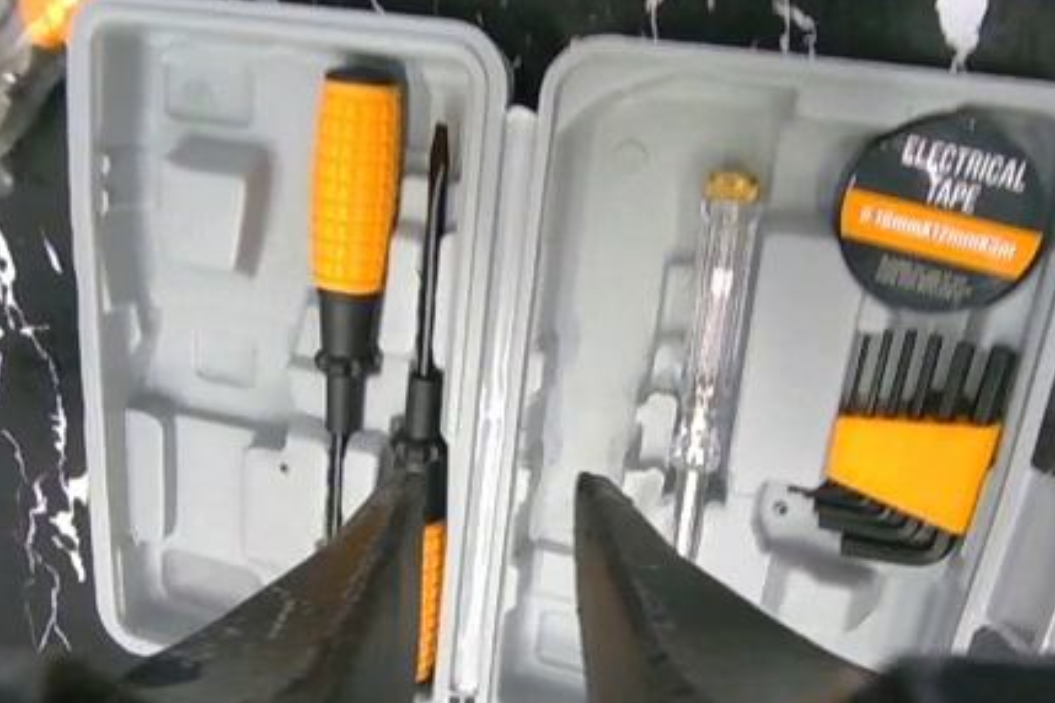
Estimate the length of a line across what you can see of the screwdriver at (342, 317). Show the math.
True size ≈ 12.8 cm
Opposite edges: (324, 524), (366, 66)
Apparent size = √((366 - 324)² + (524 - 66)²) = 460 px
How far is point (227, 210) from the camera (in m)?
0.258
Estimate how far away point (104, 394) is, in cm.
28.3
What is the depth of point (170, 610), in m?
0.315
